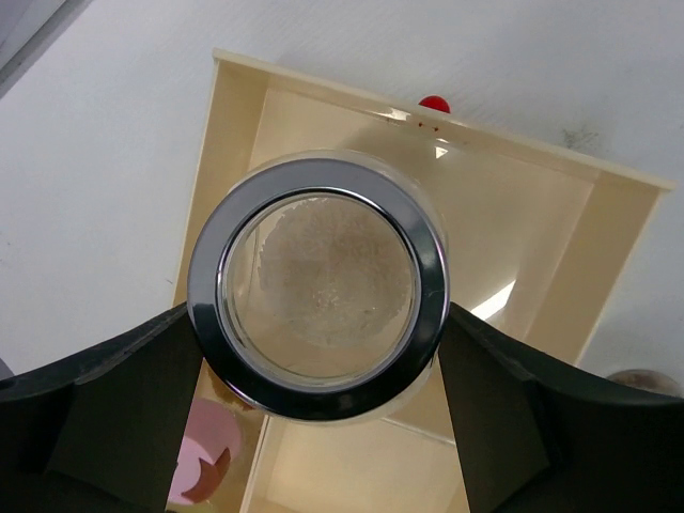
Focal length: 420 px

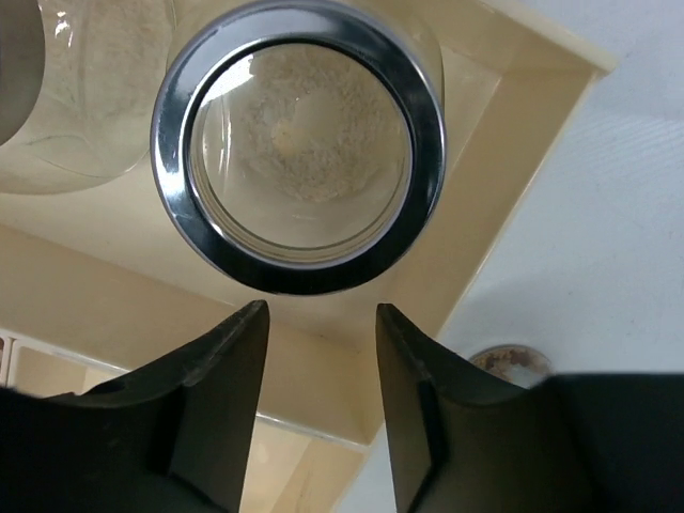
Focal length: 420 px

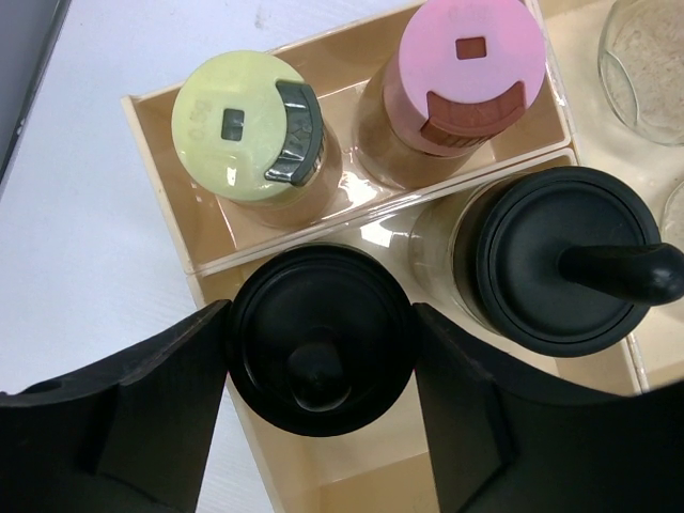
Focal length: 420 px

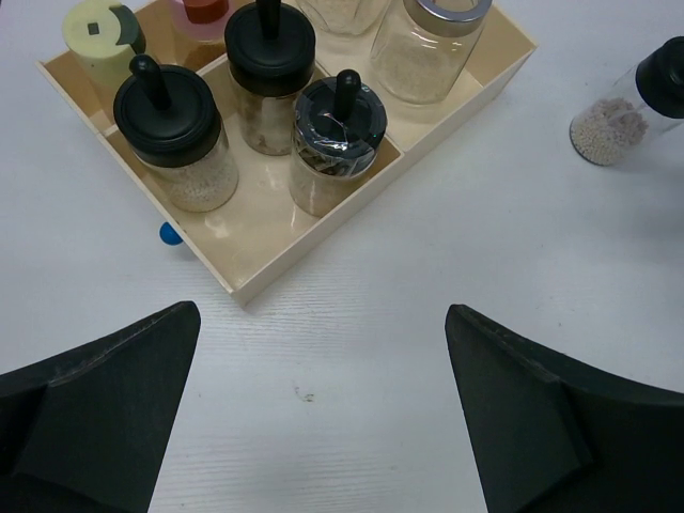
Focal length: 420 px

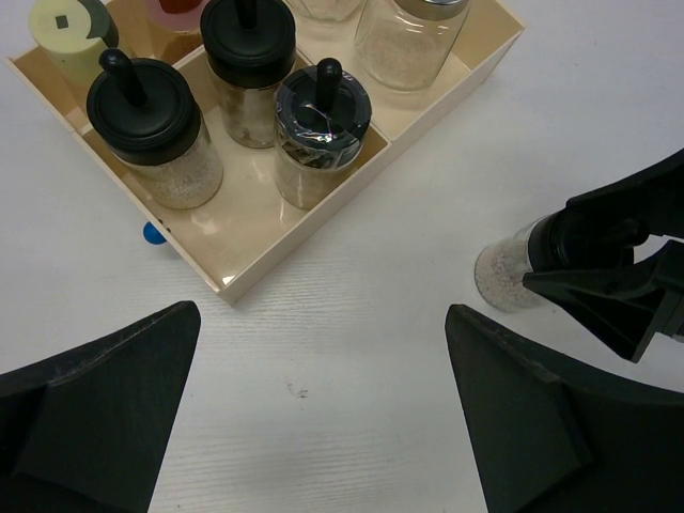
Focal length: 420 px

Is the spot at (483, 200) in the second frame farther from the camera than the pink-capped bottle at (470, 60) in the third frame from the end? yes
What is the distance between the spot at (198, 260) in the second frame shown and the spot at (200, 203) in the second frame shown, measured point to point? 0.124 metres
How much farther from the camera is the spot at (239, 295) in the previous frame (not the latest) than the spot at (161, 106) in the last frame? 0.050 metres
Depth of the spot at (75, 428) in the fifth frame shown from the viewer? 0.082 metres
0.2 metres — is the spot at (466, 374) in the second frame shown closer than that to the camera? yes
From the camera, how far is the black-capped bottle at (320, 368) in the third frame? 0.105 metres
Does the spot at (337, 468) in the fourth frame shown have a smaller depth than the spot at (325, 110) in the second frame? no
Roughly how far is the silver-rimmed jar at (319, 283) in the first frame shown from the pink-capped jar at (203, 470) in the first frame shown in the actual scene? 0.155 metres
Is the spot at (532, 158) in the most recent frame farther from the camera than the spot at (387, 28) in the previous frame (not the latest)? yes
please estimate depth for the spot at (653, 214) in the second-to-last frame 0.412 metres
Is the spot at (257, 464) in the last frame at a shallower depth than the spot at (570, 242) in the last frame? no
